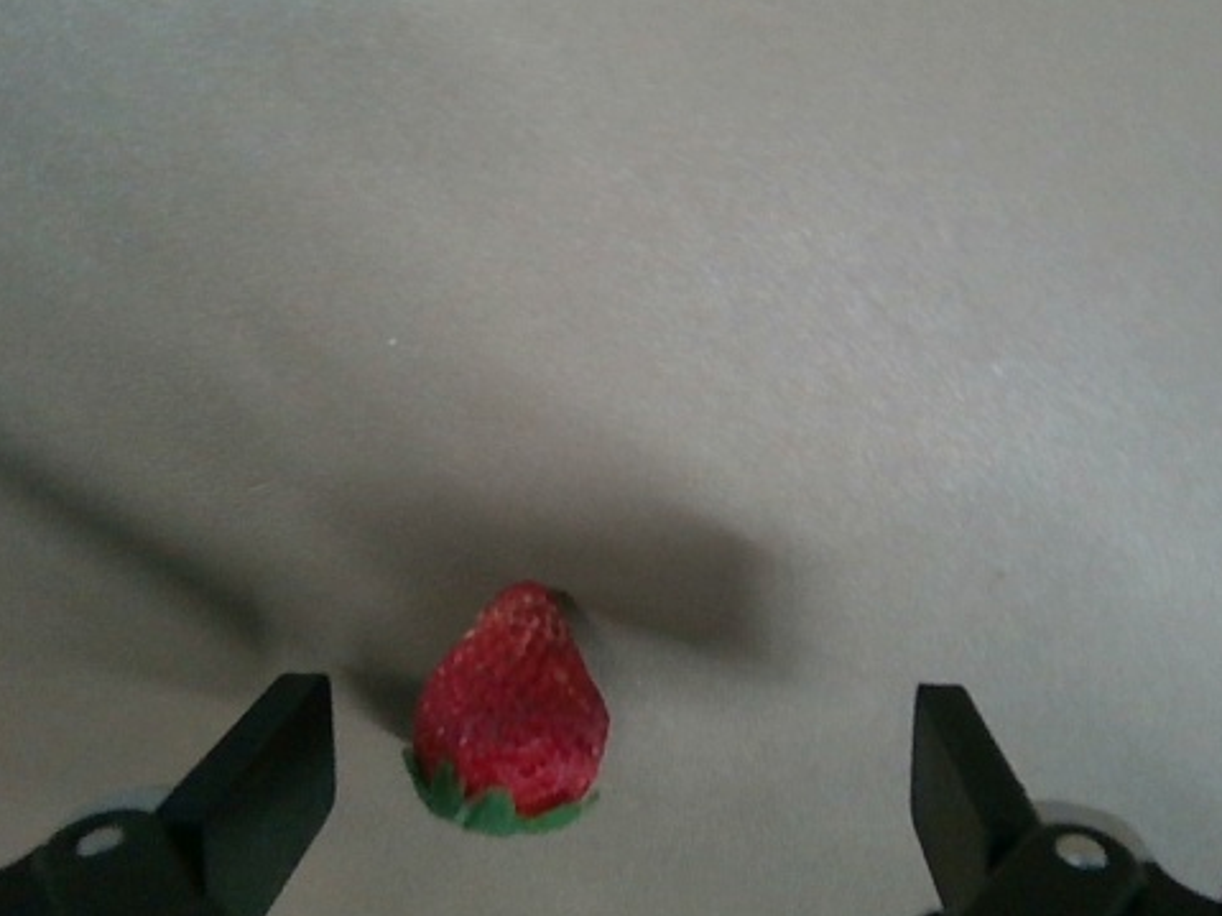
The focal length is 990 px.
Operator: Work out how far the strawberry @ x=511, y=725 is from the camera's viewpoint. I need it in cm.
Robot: 14.7 cm from the camera.
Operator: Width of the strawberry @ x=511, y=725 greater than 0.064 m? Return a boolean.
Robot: False
